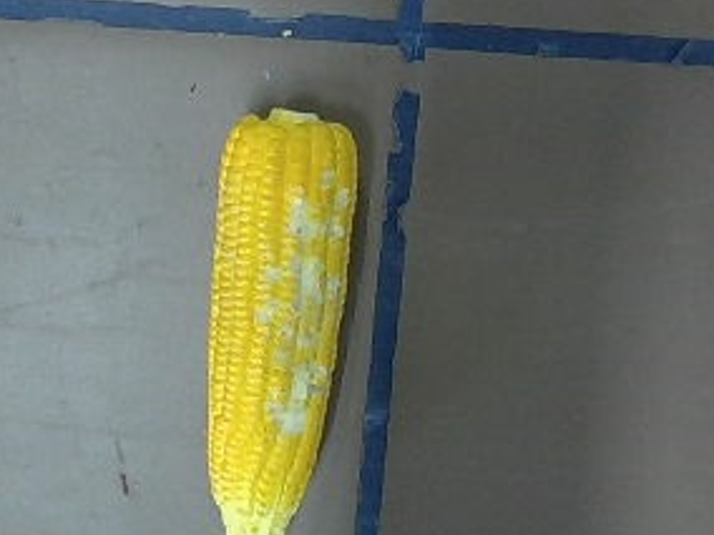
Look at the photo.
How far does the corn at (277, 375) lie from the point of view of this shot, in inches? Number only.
17.1
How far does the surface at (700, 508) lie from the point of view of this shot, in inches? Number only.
19.9
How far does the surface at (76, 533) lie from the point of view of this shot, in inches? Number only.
19.5
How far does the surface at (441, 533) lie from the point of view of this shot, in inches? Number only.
19.8
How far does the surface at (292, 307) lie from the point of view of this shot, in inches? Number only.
16.9
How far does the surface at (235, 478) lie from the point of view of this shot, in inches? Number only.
17.7
